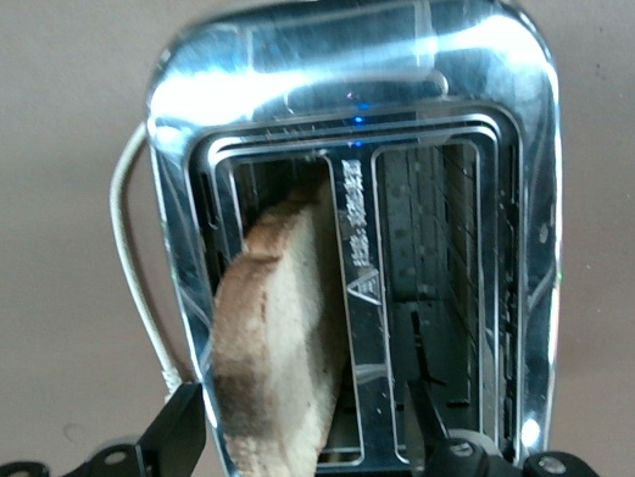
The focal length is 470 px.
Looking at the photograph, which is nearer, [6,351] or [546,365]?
[546,365]

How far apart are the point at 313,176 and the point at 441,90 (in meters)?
0.079

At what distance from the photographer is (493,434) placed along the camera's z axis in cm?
20.1

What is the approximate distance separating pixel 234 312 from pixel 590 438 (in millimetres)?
402

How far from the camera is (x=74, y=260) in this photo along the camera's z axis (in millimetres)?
396

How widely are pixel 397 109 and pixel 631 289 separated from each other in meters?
0.312

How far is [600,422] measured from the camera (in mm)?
404

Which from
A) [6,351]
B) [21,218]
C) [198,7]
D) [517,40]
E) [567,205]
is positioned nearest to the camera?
[517,40]

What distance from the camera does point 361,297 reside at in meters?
0.183

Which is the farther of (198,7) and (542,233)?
(198,7)

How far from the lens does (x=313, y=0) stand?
0.490ft

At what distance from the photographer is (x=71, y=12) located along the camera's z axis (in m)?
0.330

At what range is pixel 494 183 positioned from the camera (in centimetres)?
16.3

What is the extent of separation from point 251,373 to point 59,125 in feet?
0.980

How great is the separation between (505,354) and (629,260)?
0.237 metres

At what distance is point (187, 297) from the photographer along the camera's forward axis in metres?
0.191

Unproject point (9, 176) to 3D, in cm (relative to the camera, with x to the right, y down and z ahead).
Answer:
(-24.2, -4.9, 37.6)

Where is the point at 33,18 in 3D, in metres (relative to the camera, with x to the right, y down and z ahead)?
(-0.200, -0.155, 0.333)

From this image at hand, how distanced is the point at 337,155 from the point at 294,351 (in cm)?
7.3

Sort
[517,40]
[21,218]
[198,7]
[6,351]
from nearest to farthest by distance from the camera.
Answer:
[517,40], [198,7], [21,218], [6,351]

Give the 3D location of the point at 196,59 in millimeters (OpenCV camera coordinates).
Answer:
(-41, -60, 158)

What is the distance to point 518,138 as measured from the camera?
0.510ft
